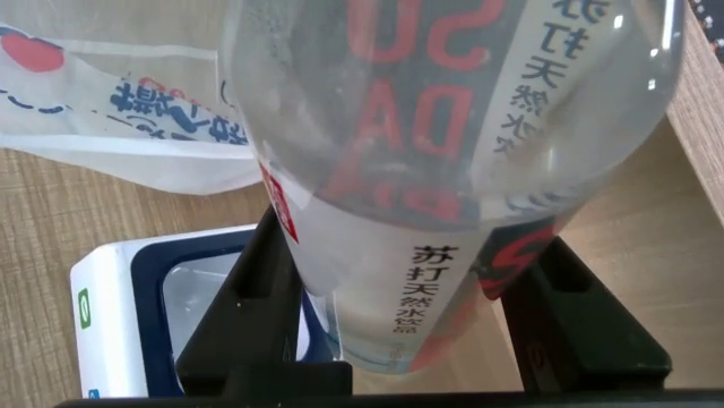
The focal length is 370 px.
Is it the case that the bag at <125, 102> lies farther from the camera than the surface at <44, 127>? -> yep
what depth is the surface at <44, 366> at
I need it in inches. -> 7.2 inches
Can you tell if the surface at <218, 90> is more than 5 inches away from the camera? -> yep
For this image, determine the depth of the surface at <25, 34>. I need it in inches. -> 8.8 inches
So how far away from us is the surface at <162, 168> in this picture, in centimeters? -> 17.0 centimeters
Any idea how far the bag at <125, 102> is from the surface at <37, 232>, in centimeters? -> 9.9 centimeters
